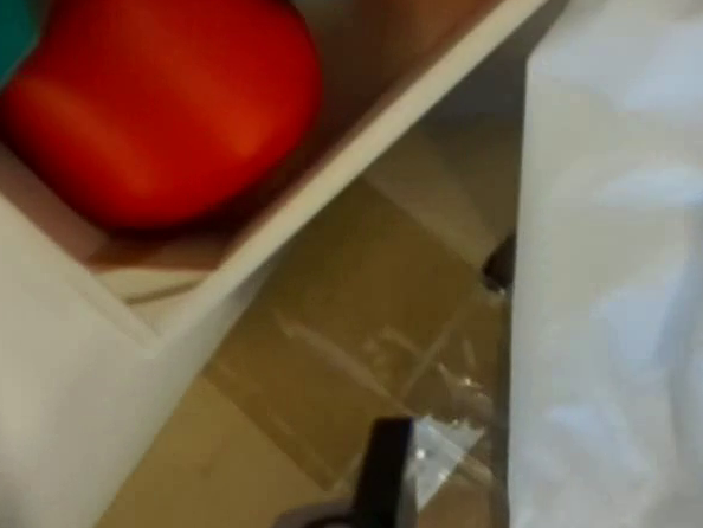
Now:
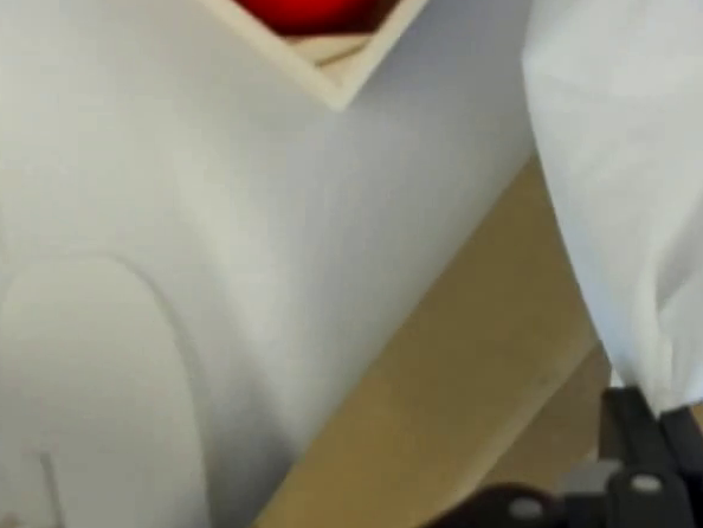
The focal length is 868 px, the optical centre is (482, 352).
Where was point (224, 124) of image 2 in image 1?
[54, 303]
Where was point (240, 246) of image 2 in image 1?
[57, 447]
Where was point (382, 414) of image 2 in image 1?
out of view
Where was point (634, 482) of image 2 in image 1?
on the gripper
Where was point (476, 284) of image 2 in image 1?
out of view
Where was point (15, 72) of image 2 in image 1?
out of view
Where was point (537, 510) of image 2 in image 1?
on the gripper
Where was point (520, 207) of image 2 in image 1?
hidden
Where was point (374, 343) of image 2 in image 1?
out of view
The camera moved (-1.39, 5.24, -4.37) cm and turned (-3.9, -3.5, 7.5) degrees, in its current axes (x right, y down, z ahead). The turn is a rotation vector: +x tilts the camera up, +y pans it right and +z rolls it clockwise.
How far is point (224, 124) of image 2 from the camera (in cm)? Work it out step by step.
Same point in image 1: (54, 303)
Lens distortion: small
With the camera's turn undone = (54, 303) rotated by (3.9, 3.5, -7.5) degrees = (110, 297)
Shift in y = 297 - 124 = 173 px
Pixels from centre = 297 - 352 = -55 px
Depth = (focal length * move down - pixels from centre * move ahead) / shift = (868 * 5.24 - (-55) * (-4.37)) / 173 = (4548.32 - 240.35) / 173 = 4307.97 / 173 = 24.9 cm
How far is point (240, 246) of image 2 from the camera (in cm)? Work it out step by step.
Same point in image 1: (57, 447)
Lens distortion: small
With the camera's turn undone = (57, 447) rotated by (3.9, 3.5, -7.5) degrees = (135, 435)
Shift in y = 435 - 246 = 189 px
Pixels from centre = 435 - 352 = 83 px
Depth = (focal length * move down - pixels from centre * move ahead) / shift = (868 * 5.24 - 83 * (-4.37)) / 189 = (4548.32 - (-362.71)) / 189 = 4911.03 / 189 = 26.0 cm
